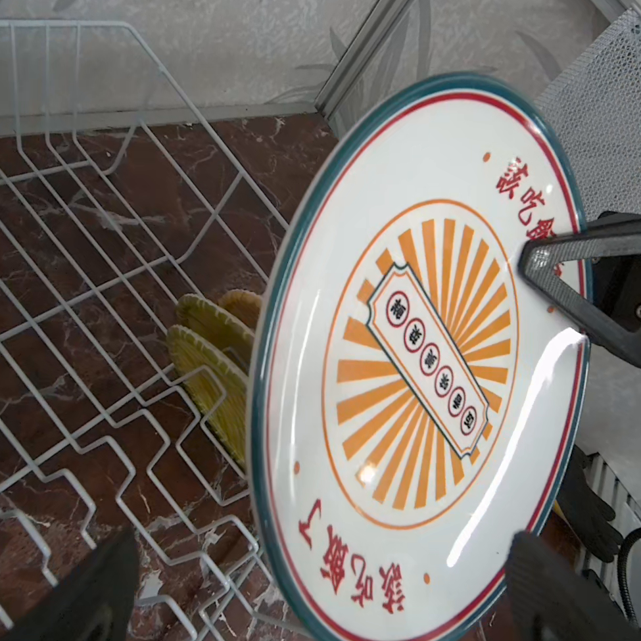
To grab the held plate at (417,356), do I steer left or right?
Right.
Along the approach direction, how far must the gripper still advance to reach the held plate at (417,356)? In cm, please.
8.1 centimetres.
